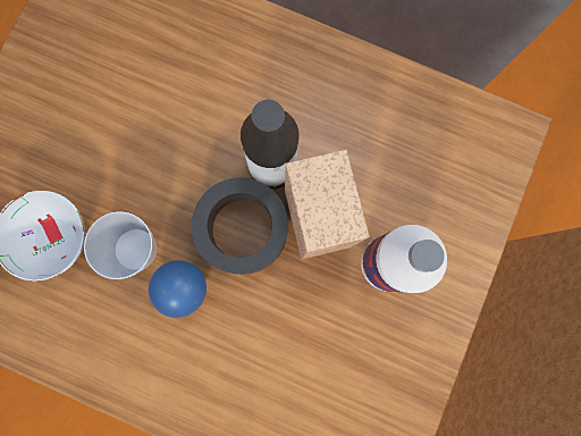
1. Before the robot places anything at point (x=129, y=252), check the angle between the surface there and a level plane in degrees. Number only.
0
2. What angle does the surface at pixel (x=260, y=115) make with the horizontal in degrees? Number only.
0
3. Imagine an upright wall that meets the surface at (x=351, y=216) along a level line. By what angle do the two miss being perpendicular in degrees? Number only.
0
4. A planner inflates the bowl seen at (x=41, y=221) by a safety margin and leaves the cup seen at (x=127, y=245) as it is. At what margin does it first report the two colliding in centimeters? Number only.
1
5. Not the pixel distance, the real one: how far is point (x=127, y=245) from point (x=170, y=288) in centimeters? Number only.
11
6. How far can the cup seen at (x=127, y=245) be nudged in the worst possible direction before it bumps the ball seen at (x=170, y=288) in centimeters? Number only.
1
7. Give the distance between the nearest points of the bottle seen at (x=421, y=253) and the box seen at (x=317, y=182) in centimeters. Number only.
2
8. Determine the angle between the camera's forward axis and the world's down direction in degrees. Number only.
8
